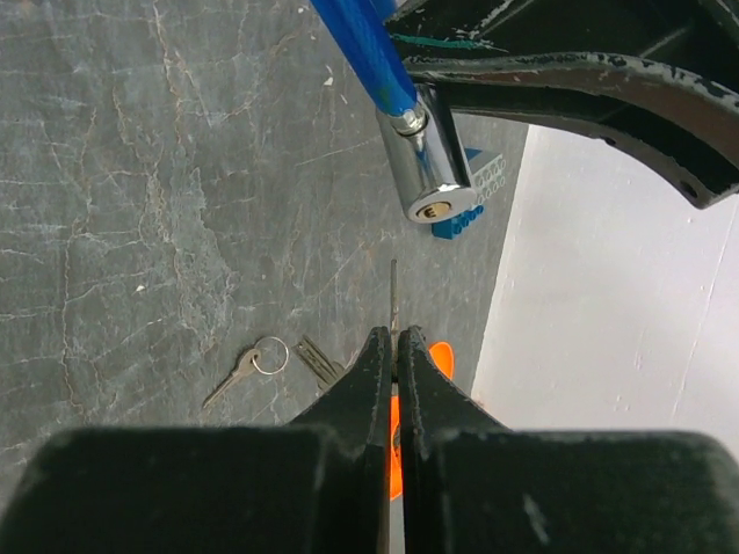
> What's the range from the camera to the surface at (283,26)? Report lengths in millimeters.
263 mm
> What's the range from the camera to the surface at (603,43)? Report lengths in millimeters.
133 mm
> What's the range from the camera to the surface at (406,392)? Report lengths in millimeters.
95 mm
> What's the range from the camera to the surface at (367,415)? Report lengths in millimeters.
82 mm
